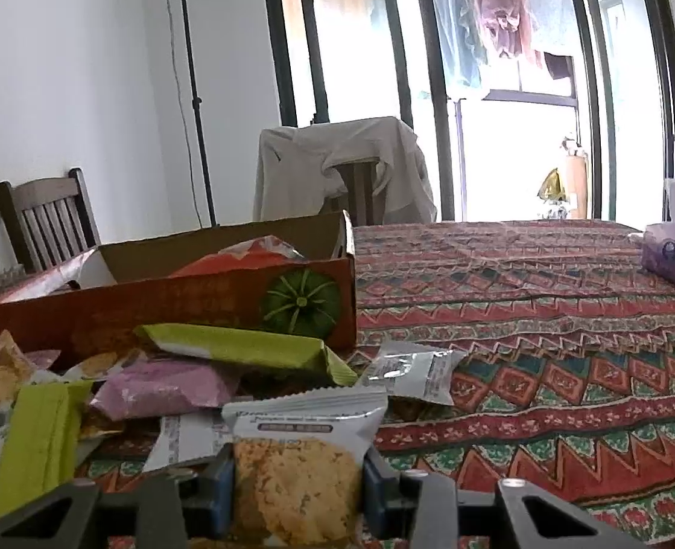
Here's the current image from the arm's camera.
Ranking the spot at pixel (258, 218) and the spot at pixel (533, 105) by depth, the farther comes out as the spot at pixel (533, 105).
Looking through the camera, the spot at pixel (549, 110) is about twelve feet away.
Along the depth axis, the spot at pixel (547, 122) lies beyond the spot at pixel (602, 79) by five feet.
Measured point to point, the spot at pixel (258, 218) and the spot at pixel (533, 105) are eleven feet apart.
Seen from the camera, the spot at pixel (20, 49) lies at a depth of three feet.
Straight-line distance, the spot at pixel (547, 122) to the spot at pixel (20, 49): thirteen feet.
The distance of the spot at pixel (602, 79) from the spot at pixel (72, 237) is about eight feet.
The spot at pixel (72, 237) sits four feet from the camera.
